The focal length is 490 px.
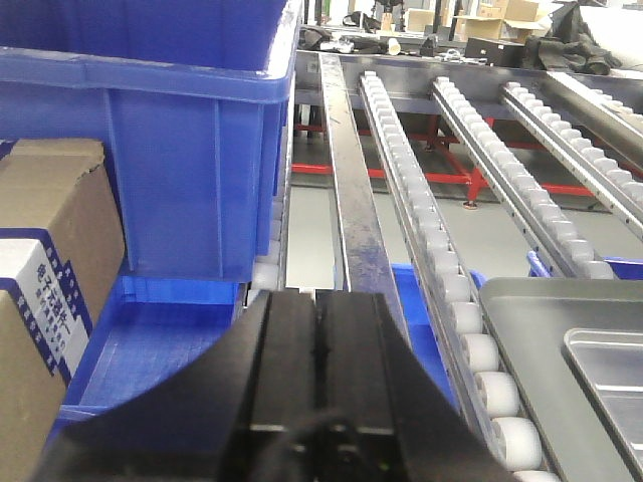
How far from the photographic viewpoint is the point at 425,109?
0.950 metres

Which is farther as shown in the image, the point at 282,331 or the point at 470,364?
the point at 470,364

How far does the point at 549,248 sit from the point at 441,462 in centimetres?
51.6

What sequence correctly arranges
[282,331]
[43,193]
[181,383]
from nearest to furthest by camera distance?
[181,383] → [282,331] → [43,193]

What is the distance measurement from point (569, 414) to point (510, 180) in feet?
1.227

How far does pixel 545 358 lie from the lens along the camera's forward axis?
0.355 metres

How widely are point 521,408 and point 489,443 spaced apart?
31mm

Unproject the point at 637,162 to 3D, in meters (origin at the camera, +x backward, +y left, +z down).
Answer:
(-0.758, -0.497, -0.086)

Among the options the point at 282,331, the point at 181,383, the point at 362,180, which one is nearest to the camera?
the point at 181,383

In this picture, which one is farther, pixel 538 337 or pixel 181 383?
pixel 538 337

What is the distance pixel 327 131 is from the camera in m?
0.707

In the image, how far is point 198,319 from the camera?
1.087 meters

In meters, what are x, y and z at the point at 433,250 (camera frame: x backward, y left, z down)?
(-0.464, -0.116, 0.030)

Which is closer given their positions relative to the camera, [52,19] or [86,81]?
[86,81]

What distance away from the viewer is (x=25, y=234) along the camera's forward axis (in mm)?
247

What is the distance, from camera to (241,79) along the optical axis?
297mm

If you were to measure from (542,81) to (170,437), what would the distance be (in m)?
1.029

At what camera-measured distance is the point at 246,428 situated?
0.075 m

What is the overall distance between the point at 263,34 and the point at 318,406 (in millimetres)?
642

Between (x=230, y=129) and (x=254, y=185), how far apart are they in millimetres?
44

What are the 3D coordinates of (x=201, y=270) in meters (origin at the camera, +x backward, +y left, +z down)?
(-0.387, 0.084, 0.041)

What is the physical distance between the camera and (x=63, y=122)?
1.034 ft

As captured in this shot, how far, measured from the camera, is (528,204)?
584mm
